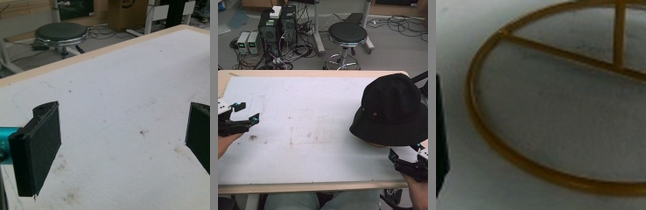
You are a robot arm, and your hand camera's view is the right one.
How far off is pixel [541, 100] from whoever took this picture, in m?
It's about 0.219 m away.
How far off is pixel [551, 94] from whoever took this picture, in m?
It's about 0.222 m away.
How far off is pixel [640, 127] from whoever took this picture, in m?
It's about 0.200 m away.
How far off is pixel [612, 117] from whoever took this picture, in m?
It's about 0.206 m away.
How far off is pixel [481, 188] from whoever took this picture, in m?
It's about 0.180 m away.
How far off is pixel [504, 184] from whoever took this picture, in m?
It's about 0.181 m away.
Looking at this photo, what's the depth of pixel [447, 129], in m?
Its depth is about 0.207 m.
